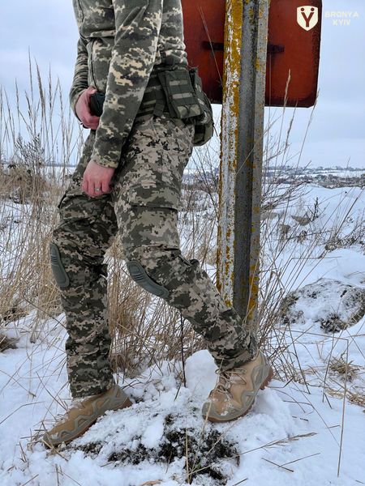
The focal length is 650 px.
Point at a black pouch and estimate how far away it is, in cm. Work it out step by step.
Pixel: (188, 101)
Opposite edges: (171, 70), (208, 139)
Size in the image = sqrt((208 - 171)^2 + (139 - 70)^2) = 78 px
Physical size ≈ 22.4 cm
Depth = focal length * physical size / size in the image = 650 * 22.4 / 78 = 186.7 cm
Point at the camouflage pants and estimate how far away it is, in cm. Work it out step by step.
Pixel: (143, 248)
Opposite edges: (112, 381), (134, 126)
Size in the image = sqrt((134 - 112)^2 + (381 - 126)^2) = 256 px
Physical size ≈ 73.0 cm
Depth = focal length * physical size / size in the image = 650 * 73.0 / 256 = 185.4 cm
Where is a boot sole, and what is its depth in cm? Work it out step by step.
Pixel: (83, 429)
Opposite edges: (47, 446), (130, 402)
Size in the image = sqrt((130 - 47)^2 + (446 - 402)^2) = 94 px
Physical size ≈ 27.4 cm
Depth = focal length * physical size / size in the image = 650 * 27.4 / 94 = 189.5 cm
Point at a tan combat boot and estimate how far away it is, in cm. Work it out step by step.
Pixel: (85, 415)
Opposite edges: (44, 443), (123, 391)
Size in the image = sqrt((123 - 44)^2 + (443 - 391)^2) = 95 px
Physical size ≈ 28.4 cm
Depth = focal length * physical size / size in the image = 650 * 28.4 / 95 = 194.3 cm
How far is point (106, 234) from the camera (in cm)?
195.9
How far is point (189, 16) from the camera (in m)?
2.126
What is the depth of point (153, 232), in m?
1.757
